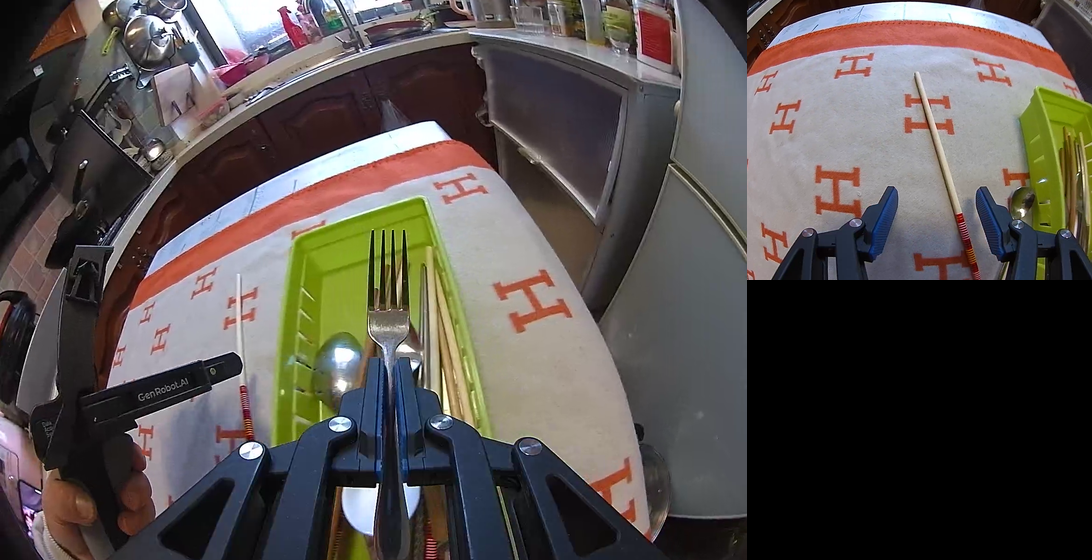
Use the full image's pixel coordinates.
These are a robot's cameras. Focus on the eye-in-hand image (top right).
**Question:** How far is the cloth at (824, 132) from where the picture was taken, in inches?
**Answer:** 6.1

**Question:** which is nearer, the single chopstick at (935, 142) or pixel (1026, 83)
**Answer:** single chopstick at (935, 142)

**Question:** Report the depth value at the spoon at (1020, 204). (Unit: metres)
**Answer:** 0.124

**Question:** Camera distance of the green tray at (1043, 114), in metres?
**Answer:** 0.120

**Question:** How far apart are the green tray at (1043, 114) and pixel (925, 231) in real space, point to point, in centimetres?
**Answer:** 14.2

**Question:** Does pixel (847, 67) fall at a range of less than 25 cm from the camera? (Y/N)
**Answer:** Y

